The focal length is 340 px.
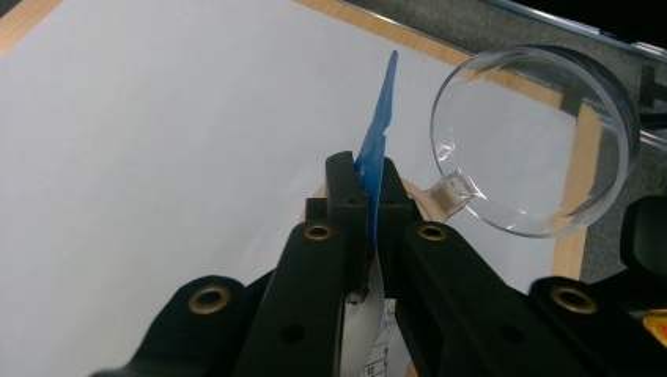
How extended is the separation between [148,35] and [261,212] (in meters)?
0.21

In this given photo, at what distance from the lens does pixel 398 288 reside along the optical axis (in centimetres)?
8.5

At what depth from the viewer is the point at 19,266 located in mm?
240

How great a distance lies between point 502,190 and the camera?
0.17m

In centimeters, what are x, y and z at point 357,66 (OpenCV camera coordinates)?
(2.4, -12.0, 33.4)

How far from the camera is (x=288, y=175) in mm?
285

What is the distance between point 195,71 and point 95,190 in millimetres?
134

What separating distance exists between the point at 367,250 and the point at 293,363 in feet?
0.15

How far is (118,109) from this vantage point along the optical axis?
29.2 cm

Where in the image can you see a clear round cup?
(534, 142)

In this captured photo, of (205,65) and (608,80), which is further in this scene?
(205,65)

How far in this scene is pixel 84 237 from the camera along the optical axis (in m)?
0.25

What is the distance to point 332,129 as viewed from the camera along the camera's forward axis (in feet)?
1.00

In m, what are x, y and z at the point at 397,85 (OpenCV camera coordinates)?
(0.062, -0.100, 0.331)

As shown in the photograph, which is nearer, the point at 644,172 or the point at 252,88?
the point at 252,88

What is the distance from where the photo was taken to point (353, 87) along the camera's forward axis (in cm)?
32.5

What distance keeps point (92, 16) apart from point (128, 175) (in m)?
0.18

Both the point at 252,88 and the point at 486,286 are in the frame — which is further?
the point at 252,88
